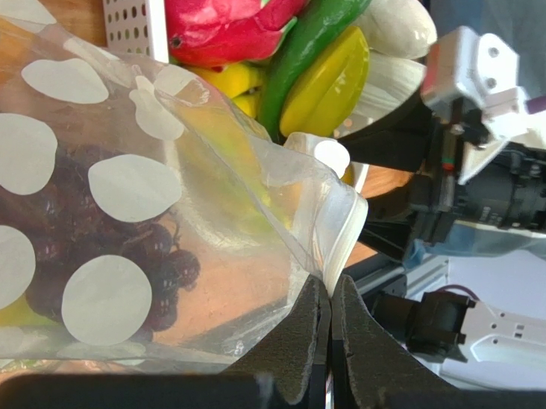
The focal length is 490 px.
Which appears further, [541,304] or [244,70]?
[541,304]

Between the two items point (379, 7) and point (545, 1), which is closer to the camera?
point (379, 7)

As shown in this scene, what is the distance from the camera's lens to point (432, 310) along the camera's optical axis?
1.943ft

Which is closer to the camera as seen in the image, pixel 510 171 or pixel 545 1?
pixel 510 171

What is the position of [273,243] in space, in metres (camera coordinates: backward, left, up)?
(-0.144, -0.001, -0.012)

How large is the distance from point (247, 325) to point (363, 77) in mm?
270

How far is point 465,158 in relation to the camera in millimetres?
271

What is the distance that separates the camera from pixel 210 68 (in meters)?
0.343

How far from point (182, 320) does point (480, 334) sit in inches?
19.47

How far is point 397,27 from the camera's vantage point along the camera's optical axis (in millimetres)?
372

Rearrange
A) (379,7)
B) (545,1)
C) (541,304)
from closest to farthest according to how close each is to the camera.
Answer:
(379,7), (545,1), (541,304)

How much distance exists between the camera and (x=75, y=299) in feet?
0.501

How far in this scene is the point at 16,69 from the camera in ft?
0.605

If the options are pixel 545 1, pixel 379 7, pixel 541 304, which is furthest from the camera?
pixel 541 304

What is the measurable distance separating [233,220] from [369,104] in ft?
0.996

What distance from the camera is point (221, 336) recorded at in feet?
0.465

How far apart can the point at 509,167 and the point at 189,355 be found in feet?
0.776

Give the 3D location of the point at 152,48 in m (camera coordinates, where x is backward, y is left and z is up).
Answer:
(-0.274, 0.064, 0.084)

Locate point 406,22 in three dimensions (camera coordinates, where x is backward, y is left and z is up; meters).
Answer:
(-0.370, -0.104, 0.141)

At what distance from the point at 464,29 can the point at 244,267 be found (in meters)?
0.170

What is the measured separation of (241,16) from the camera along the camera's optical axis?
0.951 ft

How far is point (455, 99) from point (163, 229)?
0.156m

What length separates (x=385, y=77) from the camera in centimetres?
40.5
